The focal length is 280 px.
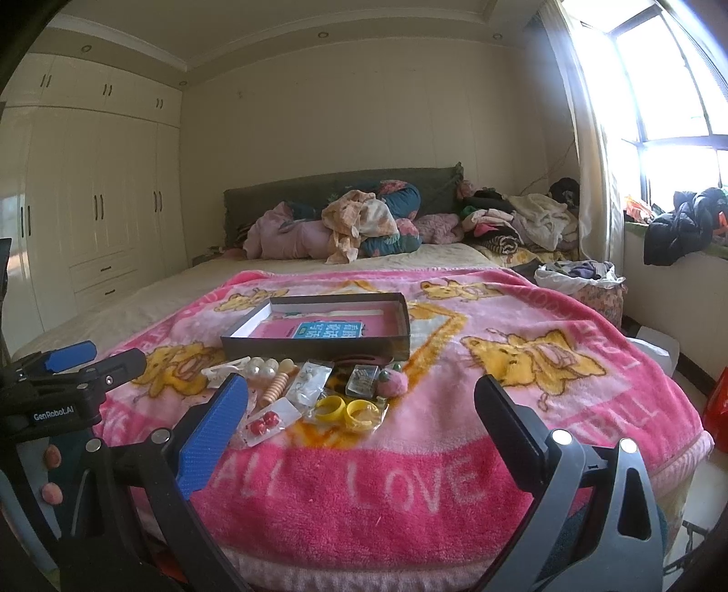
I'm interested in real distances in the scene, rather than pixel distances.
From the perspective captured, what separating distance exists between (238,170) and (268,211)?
32.22 inches

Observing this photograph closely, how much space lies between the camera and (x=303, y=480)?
211mm

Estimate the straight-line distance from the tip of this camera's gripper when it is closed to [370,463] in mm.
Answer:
151

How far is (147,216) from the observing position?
2.10 meters

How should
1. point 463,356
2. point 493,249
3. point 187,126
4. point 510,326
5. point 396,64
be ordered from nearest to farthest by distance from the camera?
point 463,356
point 510,326
point 493,249
point 396,64
point 187,126

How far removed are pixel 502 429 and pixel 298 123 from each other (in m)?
2.86

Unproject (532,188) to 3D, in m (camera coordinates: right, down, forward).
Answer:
(1.569, -1.015, 2.067)

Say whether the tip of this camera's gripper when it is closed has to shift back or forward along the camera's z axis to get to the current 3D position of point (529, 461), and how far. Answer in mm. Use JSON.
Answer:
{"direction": "back", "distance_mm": 67}

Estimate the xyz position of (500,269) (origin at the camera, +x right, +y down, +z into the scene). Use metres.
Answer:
(0.510, -0.109, 0.935)

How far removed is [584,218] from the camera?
136.0 centimetres

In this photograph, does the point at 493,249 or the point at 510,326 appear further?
the point at 493,249

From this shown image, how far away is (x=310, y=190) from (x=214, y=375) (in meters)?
2.19

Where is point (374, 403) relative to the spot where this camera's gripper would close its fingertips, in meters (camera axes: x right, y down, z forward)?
(0.014, 0.084, 0.179)

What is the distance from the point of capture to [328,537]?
15.9cm

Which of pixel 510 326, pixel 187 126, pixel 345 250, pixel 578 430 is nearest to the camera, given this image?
pixel 578 430

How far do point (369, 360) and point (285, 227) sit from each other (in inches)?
56.85

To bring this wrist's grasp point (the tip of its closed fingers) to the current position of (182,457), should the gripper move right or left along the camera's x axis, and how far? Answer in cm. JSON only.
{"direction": "left", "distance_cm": 5.4}

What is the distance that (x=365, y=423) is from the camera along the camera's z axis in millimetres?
274

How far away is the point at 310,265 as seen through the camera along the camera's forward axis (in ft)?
4.47

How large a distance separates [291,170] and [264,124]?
0.62 meters

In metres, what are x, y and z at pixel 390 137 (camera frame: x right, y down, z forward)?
(0.264, -1.462, 2.227)

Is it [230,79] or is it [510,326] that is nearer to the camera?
[510,326]

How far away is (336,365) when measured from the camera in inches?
14.56

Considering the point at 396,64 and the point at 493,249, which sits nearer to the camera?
the point at 493,249

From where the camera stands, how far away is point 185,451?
0.06 metres

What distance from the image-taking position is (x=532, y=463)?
0.197 feet

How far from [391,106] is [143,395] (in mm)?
2727
